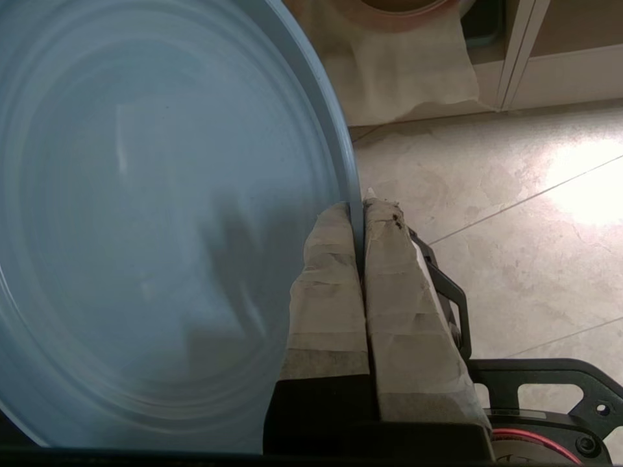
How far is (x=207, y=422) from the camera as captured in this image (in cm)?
17.5

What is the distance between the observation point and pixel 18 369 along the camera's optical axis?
18.3cm

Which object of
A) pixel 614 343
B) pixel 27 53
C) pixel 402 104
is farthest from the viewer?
pixel 614 343

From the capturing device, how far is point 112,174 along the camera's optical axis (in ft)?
0.589

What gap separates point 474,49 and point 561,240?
58.0 centimetres

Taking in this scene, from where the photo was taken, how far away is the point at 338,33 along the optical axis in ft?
1.965

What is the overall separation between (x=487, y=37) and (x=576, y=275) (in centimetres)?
65.0

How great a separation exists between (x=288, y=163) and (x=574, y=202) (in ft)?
3.262

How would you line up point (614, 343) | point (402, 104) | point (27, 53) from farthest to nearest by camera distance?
point (614, 343) → point (402, 104) → point (27, 53)

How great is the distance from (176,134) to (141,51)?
32 millimetres

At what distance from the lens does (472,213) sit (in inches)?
39.95

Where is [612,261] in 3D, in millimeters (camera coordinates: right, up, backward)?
(685, -64, -913)

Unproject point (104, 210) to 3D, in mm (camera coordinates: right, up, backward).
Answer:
(-90, 10, -184)

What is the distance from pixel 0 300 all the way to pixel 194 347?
8.7 cm

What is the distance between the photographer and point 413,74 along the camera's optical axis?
604mm

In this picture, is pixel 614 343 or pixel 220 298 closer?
pixel 220 298

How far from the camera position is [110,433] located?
18.0 cm

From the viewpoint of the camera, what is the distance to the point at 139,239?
184 mm

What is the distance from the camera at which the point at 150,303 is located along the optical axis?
189 mm

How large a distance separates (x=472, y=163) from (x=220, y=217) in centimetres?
95.6

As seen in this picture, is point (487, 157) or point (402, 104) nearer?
point (402, 104)

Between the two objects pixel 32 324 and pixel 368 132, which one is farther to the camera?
pixel 368 132

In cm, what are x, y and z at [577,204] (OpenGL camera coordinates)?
(61.4, 6.7, -93.1)
